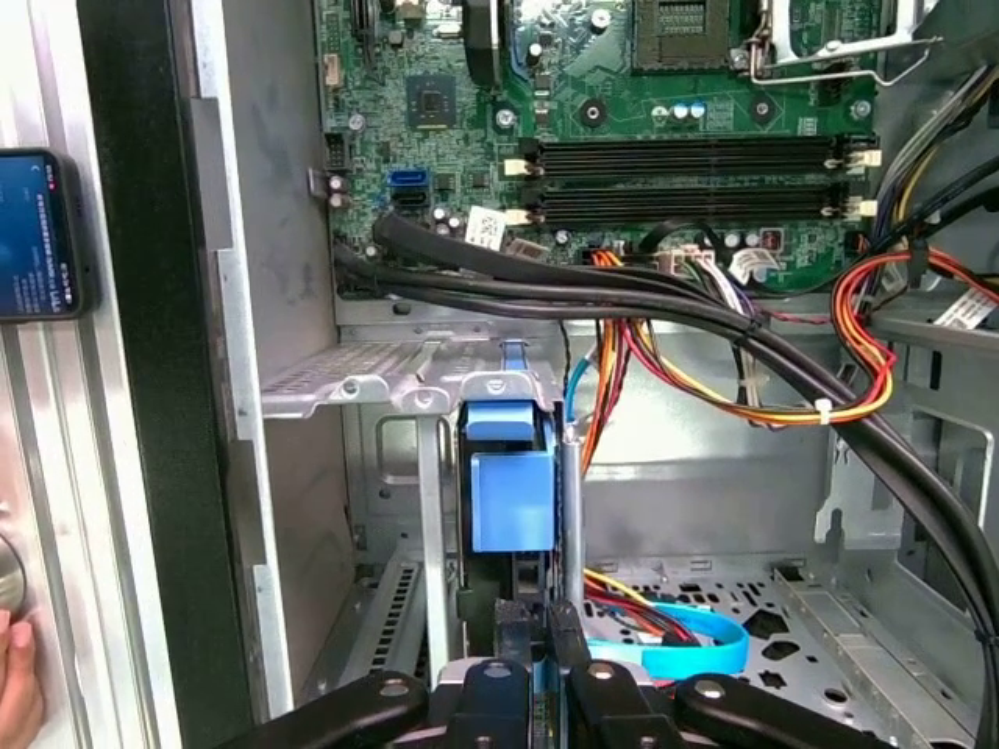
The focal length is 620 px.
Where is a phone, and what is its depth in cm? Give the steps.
Pixel: (31, 234)
Opposite edges: (49, 150), (49, 320)
Size in pixels = 320 - 150 = 170 px
Physical size ≈ 7.9 cm
Depth = focal length * physical size / size in pixels = 620 * 7.9 / 170 = 28.8 cm
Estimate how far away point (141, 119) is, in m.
0.13
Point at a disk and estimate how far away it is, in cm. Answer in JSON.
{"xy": [514, 484], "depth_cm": 15.7}
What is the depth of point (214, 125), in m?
0.13
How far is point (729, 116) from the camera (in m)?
0.27
